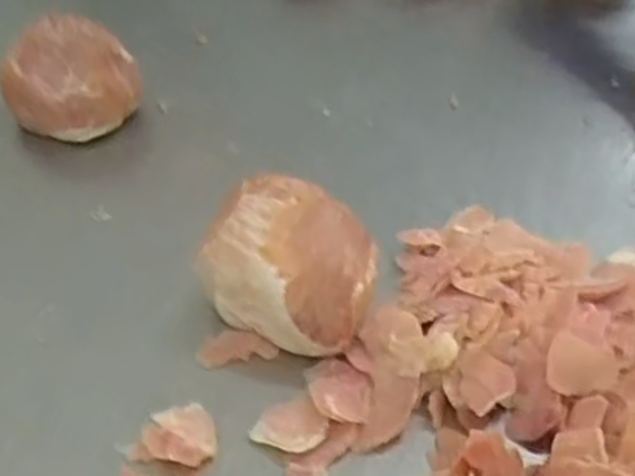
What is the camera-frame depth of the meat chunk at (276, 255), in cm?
66.7
